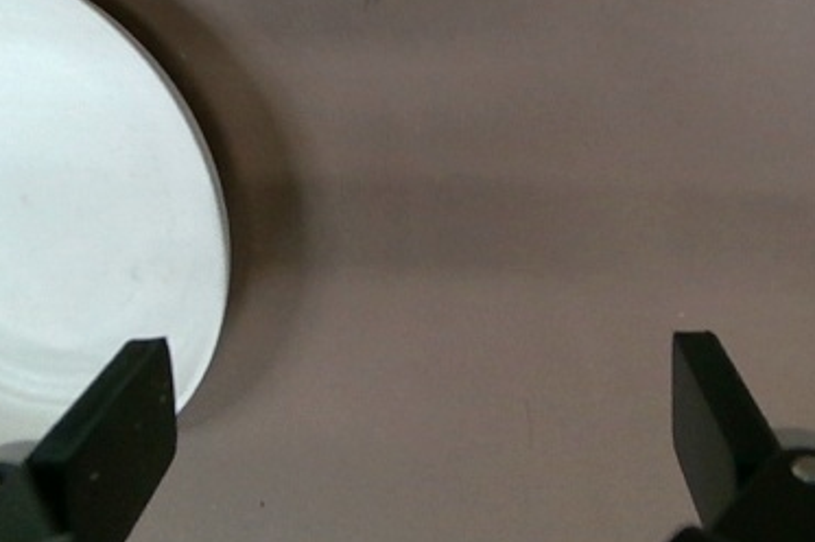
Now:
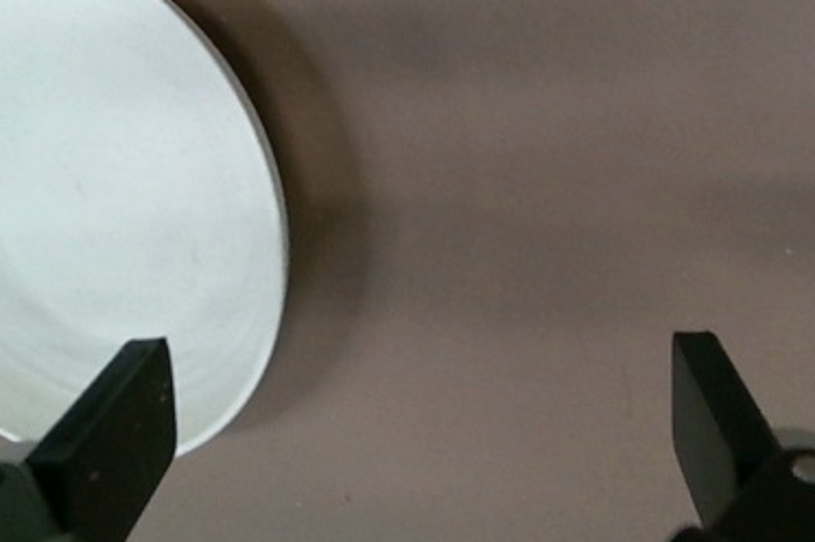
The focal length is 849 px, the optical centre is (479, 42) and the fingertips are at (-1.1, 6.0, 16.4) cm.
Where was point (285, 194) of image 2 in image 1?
[228, 216]
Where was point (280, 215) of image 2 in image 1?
[222, 235]
